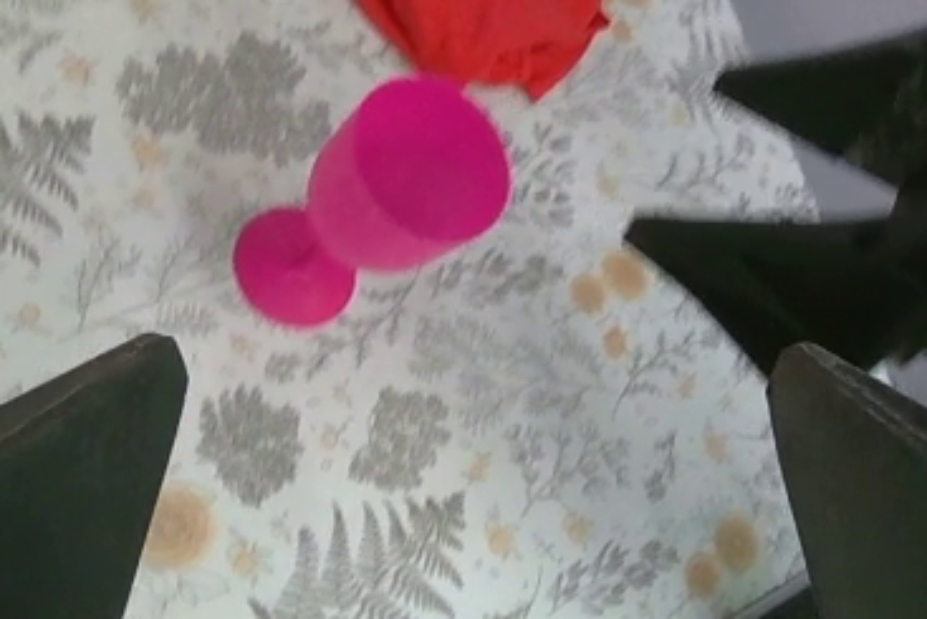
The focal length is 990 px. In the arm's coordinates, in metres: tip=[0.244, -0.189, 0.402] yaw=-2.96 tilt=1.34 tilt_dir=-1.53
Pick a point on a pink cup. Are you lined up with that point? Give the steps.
Pink cup: at (412, 178)
Spot straight below the gripper: (25, 572)
Offset right in the image ≈ 0.108 m
Offset up in the image ≈ 0.161 m
Image right, in the arm's axes = (cos(yaw), sin(yaw)) = (cos(-2.96), sin(-2.96)) = (-0.984, -0.181)
Image up, in the arm's axes = (-sin(yaw), cos(yaw)) = (0.181, -0.984)
Move = offset right × image right + offset up × image up = 0.108 × (-0.984, -0.181) + 0.161 × (0.181, -0.984) = (-0.077, -0.178) m
Target = tip + move = (0.244, -0.189) + (-0.077, -0.178) = (0.167, -0.367) m
Distance to move = √((-0.077)² + (-0.178)²) = 0.194 m
Lined up (within 0.02 m)? 0.194 ≥ 0.02, so no
